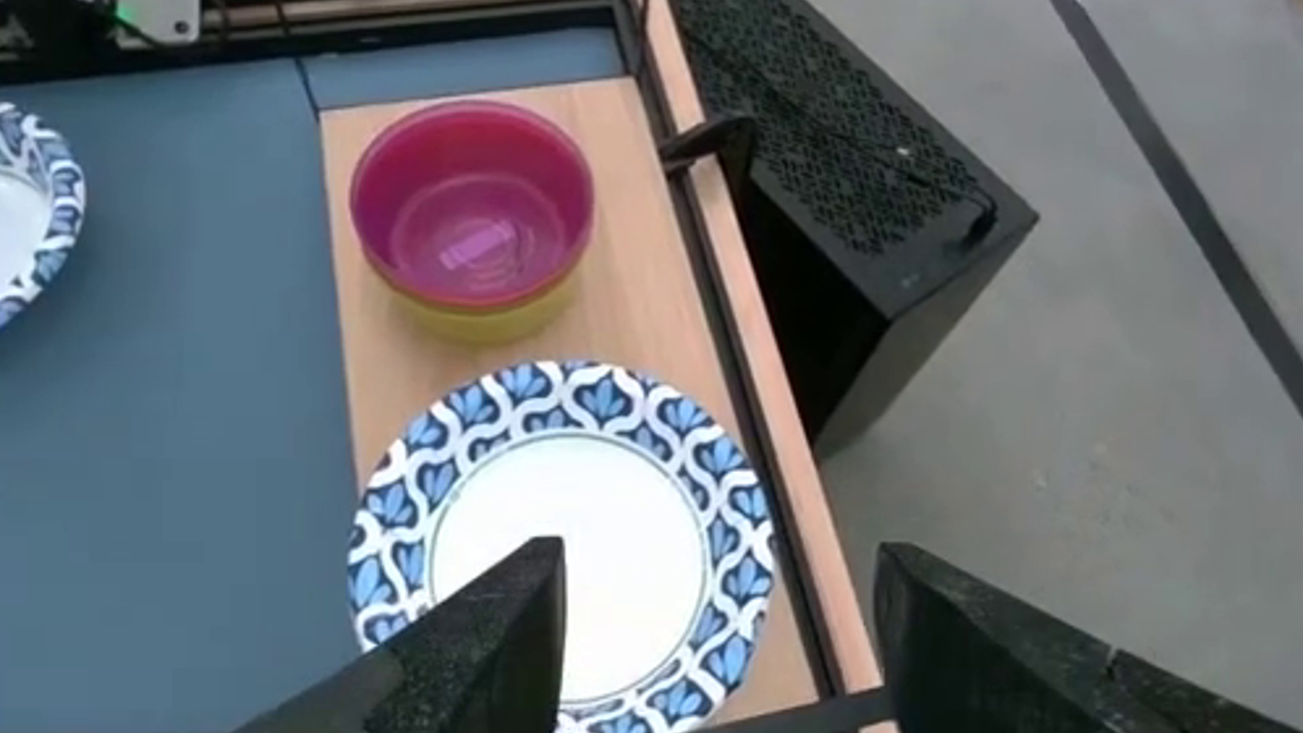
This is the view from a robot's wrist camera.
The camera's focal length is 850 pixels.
Give me the range from the camera to the bowl located at (472,176). Measure in mm. Reply in plain English.
Answer:
Depth: 460 millimetres.
Teleop here, how wide is the bowl located at (472,176) so I can set the jaws (mm)? Reply in plain English.
Answer:
Looks like 117 millimetres.
